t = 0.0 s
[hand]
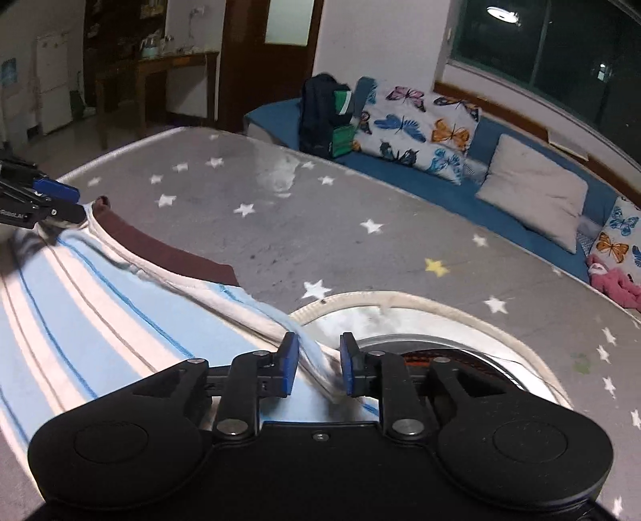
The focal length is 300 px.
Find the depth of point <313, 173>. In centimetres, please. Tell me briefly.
Point <313, 173> lies at roughly 40.2 cm from the camera.

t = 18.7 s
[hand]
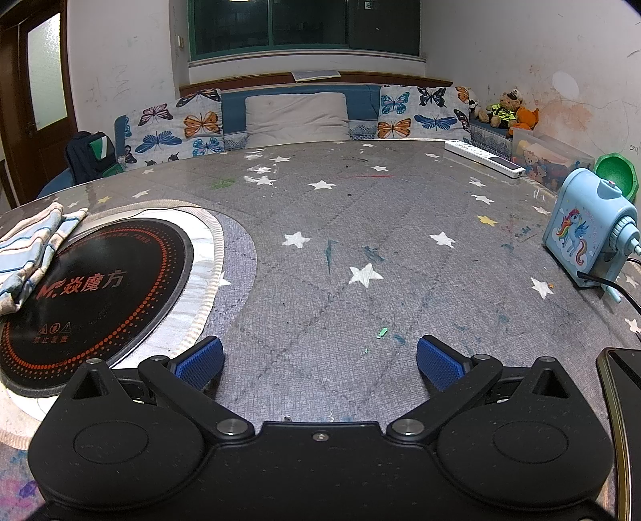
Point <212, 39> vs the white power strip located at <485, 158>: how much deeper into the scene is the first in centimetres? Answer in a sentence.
Seen from the camera, point <212, 39> lies further off than the white power strip located at <485, 158> by about 138.8 cm.

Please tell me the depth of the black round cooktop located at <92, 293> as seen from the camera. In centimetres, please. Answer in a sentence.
From the look of it, the black round cooktop located at <92, 293> is 19.5 cm from the camera.

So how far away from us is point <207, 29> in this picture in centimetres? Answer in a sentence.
From where the picture was taken, point <207, 29> is about 174.5 cm away.

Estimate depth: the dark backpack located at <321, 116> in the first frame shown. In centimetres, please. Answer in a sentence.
Measured from the camera, the dark backpack located at <321, 116> in the first frame shown is 113.2 cm away.

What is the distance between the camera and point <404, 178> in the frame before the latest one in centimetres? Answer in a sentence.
Point <404, 178> in the frame before the latest one is at a depth of 126.8 cm.

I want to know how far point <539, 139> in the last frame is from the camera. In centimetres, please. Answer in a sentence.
The range from the camera to point <539, 139> in the last frame is 117.4 cm.

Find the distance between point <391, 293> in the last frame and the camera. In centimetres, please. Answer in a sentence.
The depth of point <391, 293> in the last frame is 19.0 cm.

